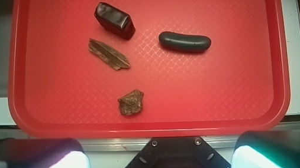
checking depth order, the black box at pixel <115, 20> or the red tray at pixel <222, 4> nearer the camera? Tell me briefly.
I'd say the black box.
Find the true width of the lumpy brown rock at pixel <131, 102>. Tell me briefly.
Best guess: 1.5 inches.
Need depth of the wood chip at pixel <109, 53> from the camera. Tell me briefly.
11.2 inches, roughly.
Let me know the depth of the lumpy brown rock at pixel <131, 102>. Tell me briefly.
About 10.6 inches from the camera.
